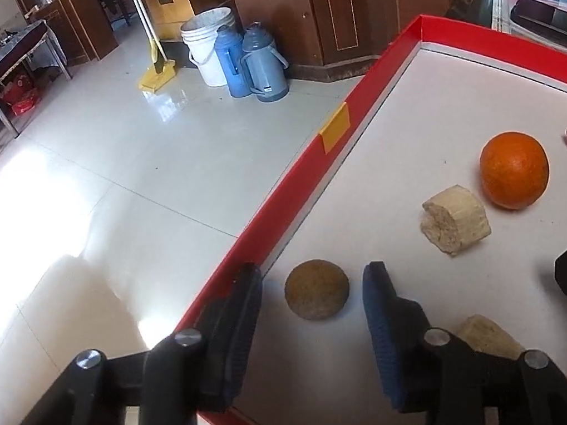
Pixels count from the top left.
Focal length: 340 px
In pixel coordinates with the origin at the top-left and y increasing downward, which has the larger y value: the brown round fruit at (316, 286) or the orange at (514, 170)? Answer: the brown round fruit
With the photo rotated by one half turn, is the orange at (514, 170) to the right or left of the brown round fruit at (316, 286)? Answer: left
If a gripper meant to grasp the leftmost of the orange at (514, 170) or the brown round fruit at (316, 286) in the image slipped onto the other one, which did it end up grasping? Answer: the orange
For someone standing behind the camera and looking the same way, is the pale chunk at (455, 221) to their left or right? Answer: right
